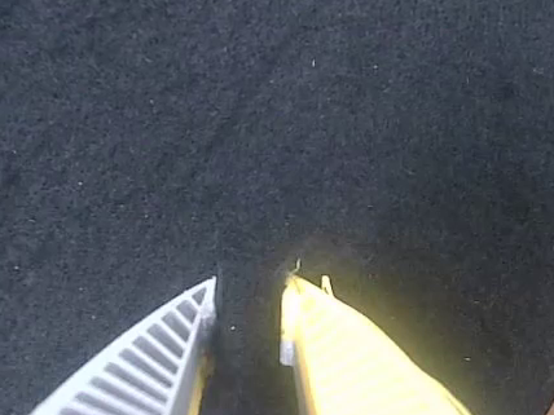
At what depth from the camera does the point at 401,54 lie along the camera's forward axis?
0.557 feet

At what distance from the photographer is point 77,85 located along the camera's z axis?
0.15 metres

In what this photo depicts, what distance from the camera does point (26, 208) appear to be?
151 mm

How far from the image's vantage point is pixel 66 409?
95 mm

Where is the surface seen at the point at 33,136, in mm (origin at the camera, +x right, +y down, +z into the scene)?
(-62, -18, 151)

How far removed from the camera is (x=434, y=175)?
0.564 feet

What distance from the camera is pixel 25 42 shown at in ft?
0.49

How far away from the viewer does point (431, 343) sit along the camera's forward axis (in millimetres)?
172

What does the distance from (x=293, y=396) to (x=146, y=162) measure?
0.247 feet

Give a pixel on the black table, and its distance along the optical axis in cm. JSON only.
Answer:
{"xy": [152, 69], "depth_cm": 15.6}

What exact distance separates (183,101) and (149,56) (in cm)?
1.4

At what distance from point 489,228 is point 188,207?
8.9 cm

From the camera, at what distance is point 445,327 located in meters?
0.17

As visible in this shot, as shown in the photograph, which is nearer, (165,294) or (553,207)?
(165,294)

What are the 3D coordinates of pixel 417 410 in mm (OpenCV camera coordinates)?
(22, 31, 90)

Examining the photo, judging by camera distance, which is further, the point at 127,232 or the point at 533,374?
the point at 533,374

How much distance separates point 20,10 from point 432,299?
0.14 metres
